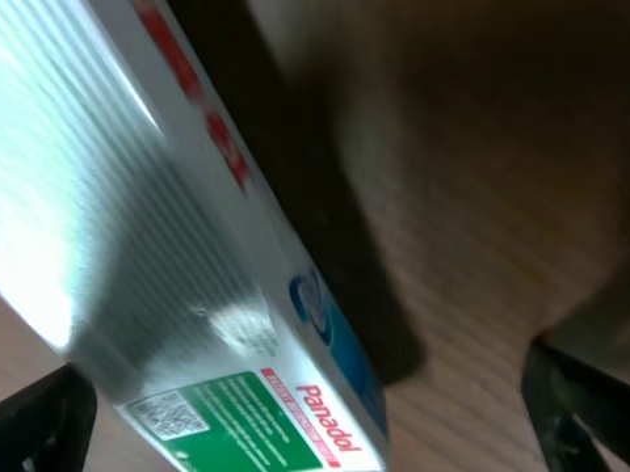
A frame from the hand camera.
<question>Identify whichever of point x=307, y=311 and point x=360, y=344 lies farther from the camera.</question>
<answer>point x=360, y=344</answer>
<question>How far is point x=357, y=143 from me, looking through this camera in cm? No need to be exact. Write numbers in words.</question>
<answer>eight centimetres</answer>
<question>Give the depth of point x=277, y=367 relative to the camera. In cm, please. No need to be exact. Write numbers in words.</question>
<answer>eight centimetres</answer>
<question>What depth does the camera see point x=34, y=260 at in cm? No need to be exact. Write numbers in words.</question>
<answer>eight centimetres</answer>
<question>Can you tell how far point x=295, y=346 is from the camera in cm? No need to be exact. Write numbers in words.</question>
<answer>eight centimetres</answer>
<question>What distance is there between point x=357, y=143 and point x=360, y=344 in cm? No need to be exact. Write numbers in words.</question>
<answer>five centimetres</answer>
